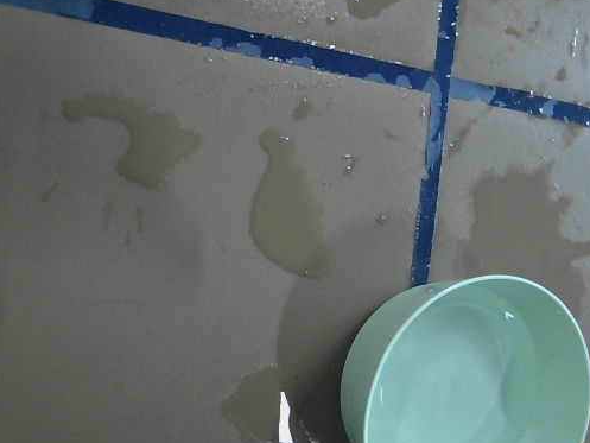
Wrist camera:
How far does the camera sit from the spot at pixel (x=40, y=209)?

20.7cm

Estimate depth: the spot at pixel (x=37, y=57).

20.5cm

The spot at pixel (x=271, y=80) and the spot at pixel (x=531, y=231): distance?

16.1cm

camera-to-spot at pixel (x=539, y=165) minus camera-to-spot at pixel (x=271, y=80)?

5.7cm

What's the distance to the spot at pixel (x=531, y=231) from the camera position?

29.6cm

